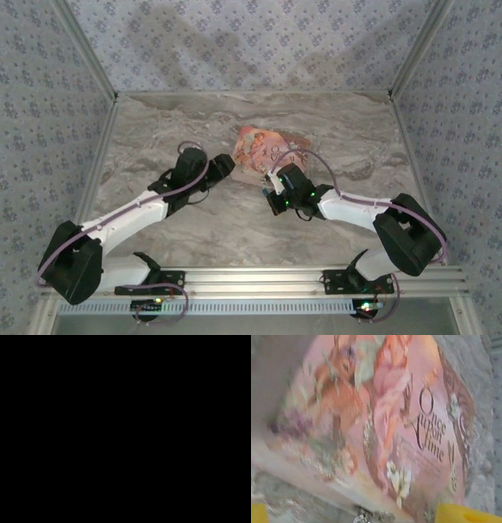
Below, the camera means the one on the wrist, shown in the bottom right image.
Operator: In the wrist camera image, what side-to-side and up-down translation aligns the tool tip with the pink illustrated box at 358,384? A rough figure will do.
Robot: 5 mm to the right, 7 mm up.
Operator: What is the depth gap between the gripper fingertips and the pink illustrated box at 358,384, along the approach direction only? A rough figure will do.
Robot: 112 mm.
